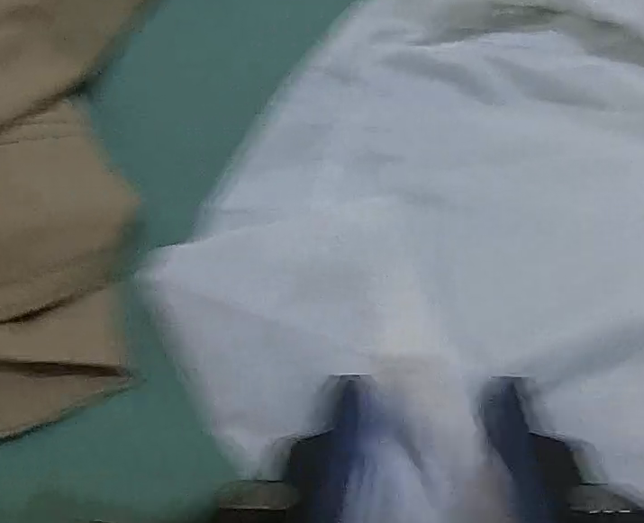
How far does the spot at (304, 258) lie from the point of view of this shot in cm? Return JSON.
=> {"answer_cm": 13.8}
Report the depth difference of the spot at (249, 85) with respect to the spot at (489, 365). Answer in cm. Return JSON.
=> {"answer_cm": 5.4}
i need the depth for the spot at (604, 441)
Answer in cm. Return JSON.
=> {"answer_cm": 11.4}
How far apart are the spot at (255, 241) and the spot at (420, 130) in real space, point to point in cm? Return JSON.
=> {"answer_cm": 6.2}
Does the camera see the spot at (255, 241) at a greater distance than the spot at (420, 130)? Return JSON.
=> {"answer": false}
Work out how far the spot at (175, 193) is from the camera's viewpoint. Answer in cm. Return JSON.
=> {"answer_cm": 15.5}
Now find how far the spot at (304, 258) is from the spot at (489, 365). Answer in cm. Return JSON.
=> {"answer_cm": 5.1}
